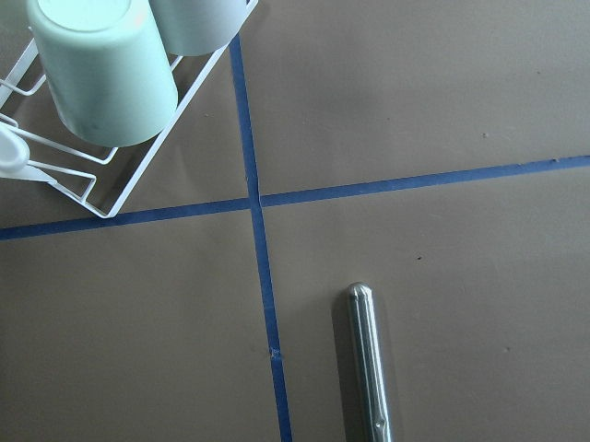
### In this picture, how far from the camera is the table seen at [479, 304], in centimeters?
37.7

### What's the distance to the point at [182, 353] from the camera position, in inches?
14.6

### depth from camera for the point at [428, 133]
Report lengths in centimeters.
36.9

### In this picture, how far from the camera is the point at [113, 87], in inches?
9.2

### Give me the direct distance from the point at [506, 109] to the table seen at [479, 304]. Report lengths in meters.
0.172

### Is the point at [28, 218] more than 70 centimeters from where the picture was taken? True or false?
false

